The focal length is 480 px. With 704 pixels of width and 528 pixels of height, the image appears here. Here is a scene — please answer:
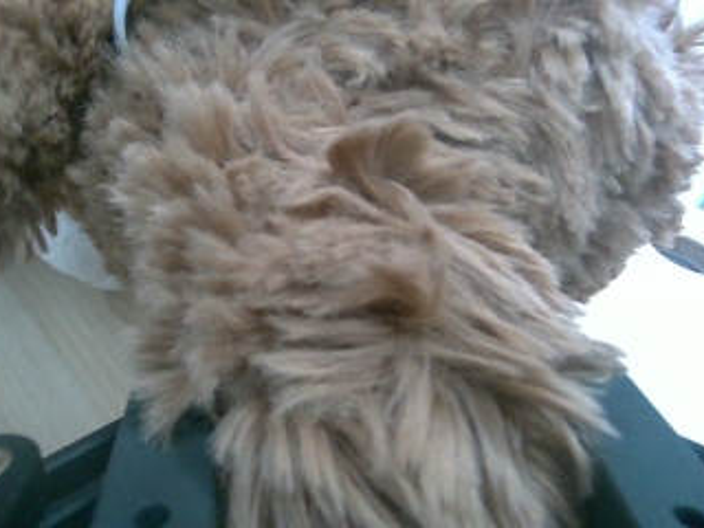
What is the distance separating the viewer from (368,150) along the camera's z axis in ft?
0.24

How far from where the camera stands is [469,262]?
70 mm

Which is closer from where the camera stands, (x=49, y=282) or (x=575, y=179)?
(x=575, y=179)

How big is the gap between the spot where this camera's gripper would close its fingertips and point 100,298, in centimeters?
15.6

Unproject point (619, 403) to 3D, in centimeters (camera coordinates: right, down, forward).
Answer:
(3.8, 2.0, 7.2)

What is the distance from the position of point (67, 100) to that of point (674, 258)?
37.9 cm

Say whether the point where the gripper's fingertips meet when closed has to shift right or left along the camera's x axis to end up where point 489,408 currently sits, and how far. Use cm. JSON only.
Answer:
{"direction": "right", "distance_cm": 1.9}

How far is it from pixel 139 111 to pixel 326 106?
1.27 inches

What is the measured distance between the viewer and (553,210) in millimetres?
81

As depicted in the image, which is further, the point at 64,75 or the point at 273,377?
the point at 64,75

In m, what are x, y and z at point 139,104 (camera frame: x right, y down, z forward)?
(-0.036, -0.027, 0.079)

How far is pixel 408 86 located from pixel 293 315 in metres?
0.04

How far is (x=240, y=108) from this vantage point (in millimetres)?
74

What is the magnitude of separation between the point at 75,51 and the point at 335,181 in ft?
0.18

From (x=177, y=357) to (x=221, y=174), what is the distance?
0.03 meters

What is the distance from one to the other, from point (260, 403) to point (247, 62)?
0.176 feet

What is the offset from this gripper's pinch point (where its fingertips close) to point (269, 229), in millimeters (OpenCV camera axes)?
(-11, -11, -43)

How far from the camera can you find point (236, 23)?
0.257 ft

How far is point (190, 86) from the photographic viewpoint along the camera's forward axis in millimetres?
75

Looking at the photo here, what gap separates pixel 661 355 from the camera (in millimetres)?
263

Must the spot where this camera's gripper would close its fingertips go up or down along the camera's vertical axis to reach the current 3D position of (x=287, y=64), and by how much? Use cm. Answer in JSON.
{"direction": "up", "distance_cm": 3.8}

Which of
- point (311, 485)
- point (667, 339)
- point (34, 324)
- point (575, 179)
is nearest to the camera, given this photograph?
point (311, 485)

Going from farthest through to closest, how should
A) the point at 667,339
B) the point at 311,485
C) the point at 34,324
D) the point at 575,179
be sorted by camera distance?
1. the point at 667,339
2. the point at 34,324
3. the point at 575,179
4. the point at 311,485

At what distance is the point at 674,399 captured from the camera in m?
0.24

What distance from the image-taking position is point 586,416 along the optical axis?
0.07m

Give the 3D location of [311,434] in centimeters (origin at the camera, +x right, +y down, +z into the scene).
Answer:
(-0.5, 2.2, 6.0)
